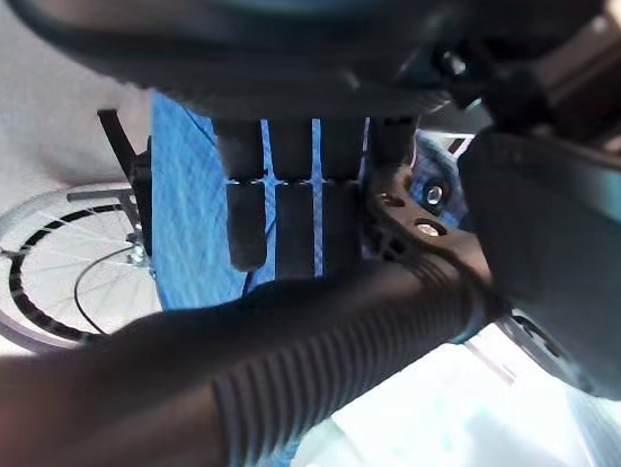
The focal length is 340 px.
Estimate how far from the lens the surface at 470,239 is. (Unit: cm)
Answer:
~10.2cm
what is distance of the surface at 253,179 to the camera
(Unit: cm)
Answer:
~12.5cm
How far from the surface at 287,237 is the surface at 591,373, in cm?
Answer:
~9.3cm
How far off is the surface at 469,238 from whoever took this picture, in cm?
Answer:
~10.3cm
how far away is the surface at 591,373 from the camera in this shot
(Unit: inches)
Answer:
~2.6in
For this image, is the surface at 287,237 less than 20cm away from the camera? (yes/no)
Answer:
Yes
